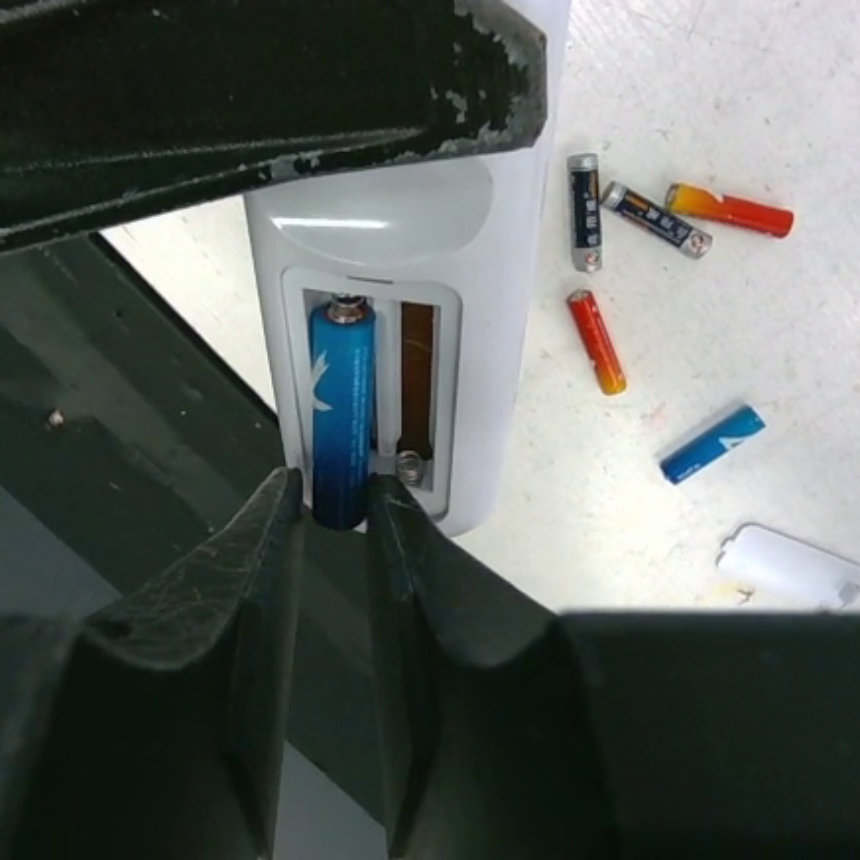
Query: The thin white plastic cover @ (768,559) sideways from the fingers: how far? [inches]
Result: Right 7.4 inches.
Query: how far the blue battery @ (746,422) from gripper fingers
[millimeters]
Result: 227 millimeters.
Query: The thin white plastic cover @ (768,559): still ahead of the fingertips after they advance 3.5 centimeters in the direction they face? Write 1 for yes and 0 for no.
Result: 1
